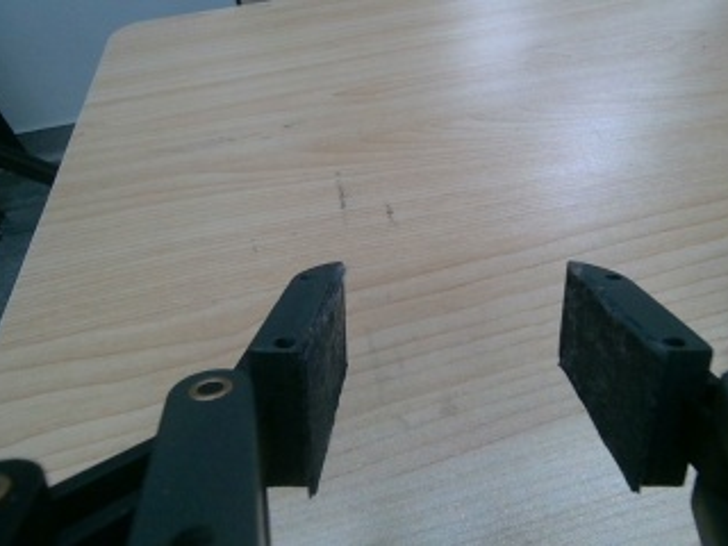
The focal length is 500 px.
In camera coordinates, point (149, 251) has a depth of 236 millimetres.
Looking through the camera, point (658, 39) is about 315 millimetres away.
Taking depth into account, point (135, 130) and point (149, 251) are 113 millimetres apart.
Of point (626, 85) and point (301, 458), the one in front from the camera's view is point (301, 458).
